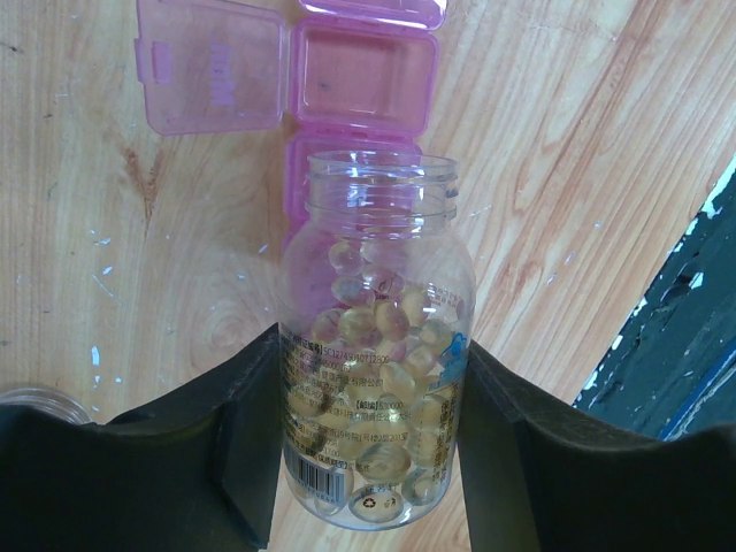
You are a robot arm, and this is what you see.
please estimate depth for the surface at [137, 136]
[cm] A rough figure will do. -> 14 cm.
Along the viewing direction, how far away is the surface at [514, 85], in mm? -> It's about 147 mm away.
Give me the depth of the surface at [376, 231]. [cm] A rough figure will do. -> Roughly 10 cm.
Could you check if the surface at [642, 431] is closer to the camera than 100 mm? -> No
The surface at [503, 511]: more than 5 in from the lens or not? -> No
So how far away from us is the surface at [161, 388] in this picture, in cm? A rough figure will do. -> Approximately 18 cm.
